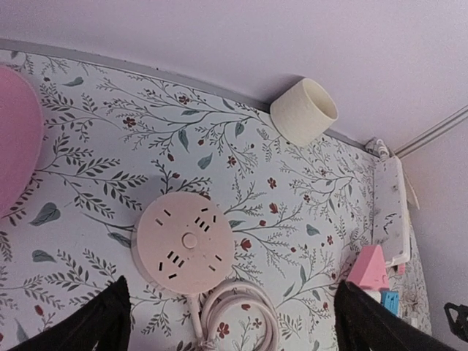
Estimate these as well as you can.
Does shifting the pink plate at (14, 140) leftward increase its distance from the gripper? Yep
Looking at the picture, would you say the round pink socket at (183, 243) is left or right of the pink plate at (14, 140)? Right
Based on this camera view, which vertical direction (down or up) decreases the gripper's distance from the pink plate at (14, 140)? Up
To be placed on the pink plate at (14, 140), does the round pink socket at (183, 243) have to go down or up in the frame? Up
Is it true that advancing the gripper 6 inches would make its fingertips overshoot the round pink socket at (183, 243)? Yep
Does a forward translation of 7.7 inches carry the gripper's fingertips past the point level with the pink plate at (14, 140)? Yep
